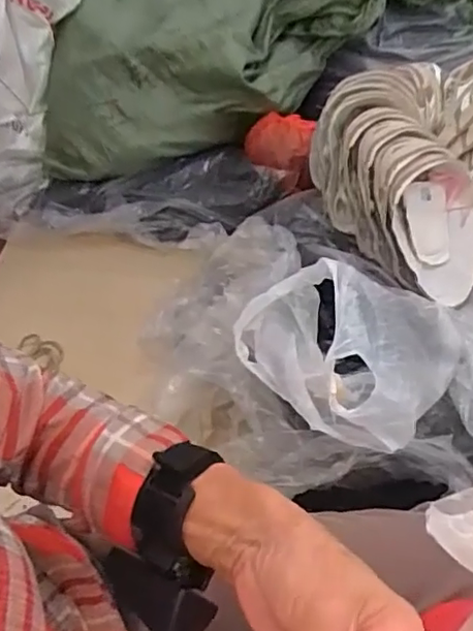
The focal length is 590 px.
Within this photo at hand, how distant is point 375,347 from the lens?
0.70 meters

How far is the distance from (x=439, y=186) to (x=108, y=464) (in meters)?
0.77

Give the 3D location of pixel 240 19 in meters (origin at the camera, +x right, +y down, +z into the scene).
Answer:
(0.010, -0.697, 1.406)

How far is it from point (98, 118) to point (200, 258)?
1.415 ft

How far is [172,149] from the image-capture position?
1314 millimetres

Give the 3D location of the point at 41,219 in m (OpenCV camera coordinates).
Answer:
(-0.446, -0.221, 1.374)

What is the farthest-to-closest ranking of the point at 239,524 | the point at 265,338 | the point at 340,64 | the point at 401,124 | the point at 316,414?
the point at 340,64
the point at 401,124
the point at 265,338
the point at 316,414
the point at 239,524

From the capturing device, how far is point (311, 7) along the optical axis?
139.3 cm

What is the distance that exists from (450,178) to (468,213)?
0.07 meters

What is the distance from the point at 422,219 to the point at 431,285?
0.11m

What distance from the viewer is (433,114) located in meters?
1.07

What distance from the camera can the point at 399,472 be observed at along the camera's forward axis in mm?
817

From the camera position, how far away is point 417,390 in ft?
2.27

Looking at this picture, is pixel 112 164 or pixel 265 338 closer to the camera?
pixel 265 338

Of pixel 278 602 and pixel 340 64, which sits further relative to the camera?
pixel 340 64

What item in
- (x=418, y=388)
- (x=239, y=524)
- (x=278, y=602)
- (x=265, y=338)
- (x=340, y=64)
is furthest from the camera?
(x=340, y=64)

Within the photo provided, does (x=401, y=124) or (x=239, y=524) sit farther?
(x=401, y=124)

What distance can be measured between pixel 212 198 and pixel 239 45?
1.317 ft

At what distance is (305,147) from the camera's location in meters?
1.17

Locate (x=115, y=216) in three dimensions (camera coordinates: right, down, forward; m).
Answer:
(-0.272, -0.223, 1.345)

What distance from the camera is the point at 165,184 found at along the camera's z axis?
4.311 feet

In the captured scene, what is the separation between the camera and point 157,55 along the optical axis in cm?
131.1

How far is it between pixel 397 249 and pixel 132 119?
740 mm
